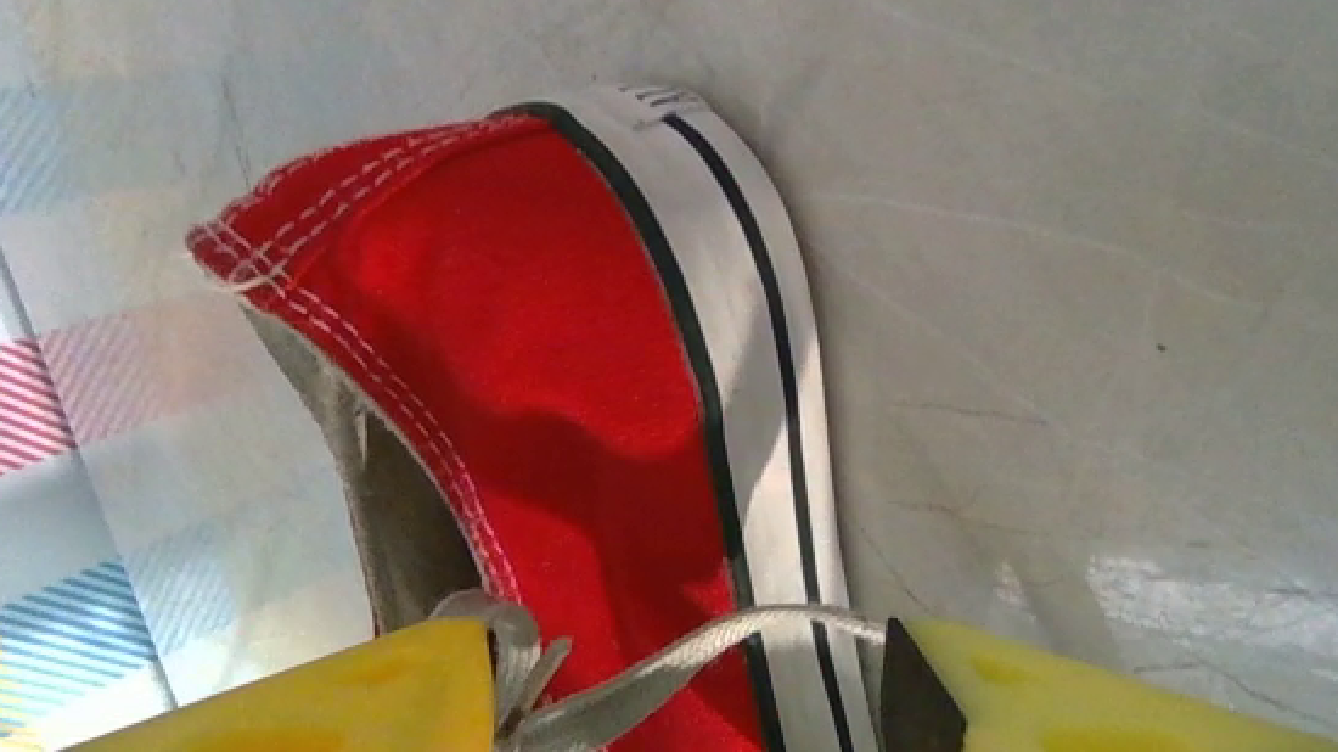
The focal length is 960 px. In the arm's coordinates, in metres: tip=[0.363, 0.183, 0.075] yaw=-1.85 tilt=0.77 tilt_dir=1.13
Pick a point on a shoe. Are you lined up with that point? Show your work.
Shoe: at (551, 378)
Going straight down, the gripper lands at: (994, 440)
Offset right in the image ≈ -0.044 m
Offset up in the image ≈ 0.011 m
Image right, in the arm's axes = (cos(yaw), sin(yaw)) = (cos(-1.85), sin(-1.85)) = (-0.276, -0.961)
Image up, in the arm's axes = (-sin(yaw), cos(yaw)) = (0.961, -0.276)
Move = offset right · image right + offset up · image up = -0.044 · (-0.276, -0.961) + 0.011 · (0.961, -0.276) = (0.023, 0.039) m
New position = tip + move = (0.363, 0.183) + (0.023, 0.039) = (0.386, 0.222) m
Distance to move = √(0.023² + 0.039²) = 0.045 m
Lined up (within 0.02 m)? 0.045 ≥ 0.02, so no
